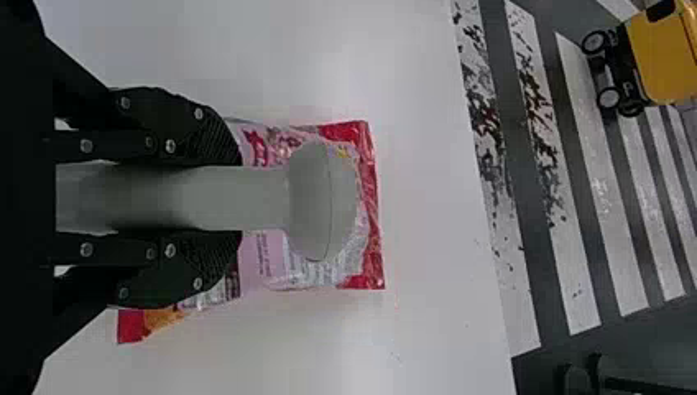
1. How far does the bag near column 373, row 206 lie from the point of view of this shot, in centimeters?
Depth: 37.0cm.
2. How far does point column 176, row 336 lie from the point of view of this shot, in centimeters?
Depth: 27.6cm.
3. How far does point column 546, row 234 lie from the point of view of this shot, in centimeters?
Depth: 210.0cm.
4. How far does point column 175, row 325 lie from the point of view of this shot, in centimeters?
Depth: 27.7cm.
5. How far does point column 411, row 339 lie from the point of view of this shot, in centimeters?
Depth: 41.1cm.
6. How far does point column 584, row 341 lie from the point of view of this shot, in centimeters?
Depth: 208.5cm.
